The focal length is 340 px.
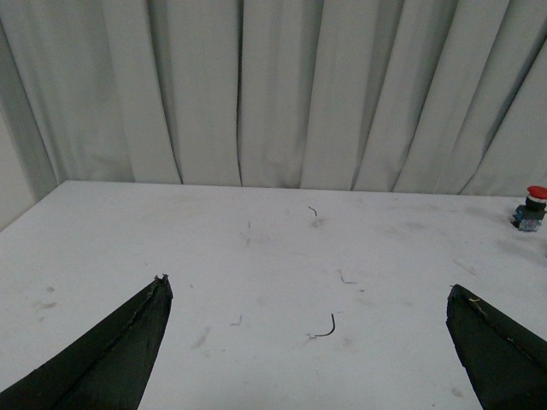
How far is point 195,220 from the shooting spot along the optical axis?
0.592 meters

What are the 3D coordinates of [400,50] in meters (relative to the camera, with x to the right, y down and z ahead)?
(0.200, -0.252, 0.535)

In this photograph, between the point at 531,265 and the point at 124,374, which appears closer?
the point at 124,374

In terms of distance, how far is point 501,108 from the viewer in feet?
1.947

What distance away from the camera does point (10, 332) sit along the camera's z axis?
1.248ft

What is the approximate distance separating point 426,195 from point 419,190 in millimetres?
23

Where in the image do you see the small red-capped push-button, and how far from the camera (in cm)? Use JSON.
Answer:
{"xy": [532, 208], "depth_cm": 59.0}

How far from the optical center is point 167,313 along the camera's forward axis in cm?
10.0

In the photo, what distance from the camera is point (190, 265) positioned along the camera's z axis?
0.494 metres

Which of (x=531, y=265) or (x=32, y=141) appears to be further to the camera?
(x=32, y=141)

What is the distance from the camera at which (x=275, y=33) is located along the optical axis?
52.8cm

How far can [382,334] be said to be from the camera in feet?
1.311

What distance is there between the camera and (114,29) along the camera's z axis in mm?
517

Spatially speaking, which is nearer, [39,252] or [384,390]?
[384,390]

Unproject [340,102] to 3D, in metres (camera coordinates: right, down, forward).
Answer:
(0.114, -0.183, 0.582)

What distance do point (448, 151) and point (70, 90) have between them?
68.4cm

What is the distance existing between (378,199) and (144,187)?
0.474m

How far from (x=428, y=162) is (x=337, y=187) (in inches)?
7.11

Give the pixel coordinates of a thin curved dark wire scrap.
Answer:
[333, 326]
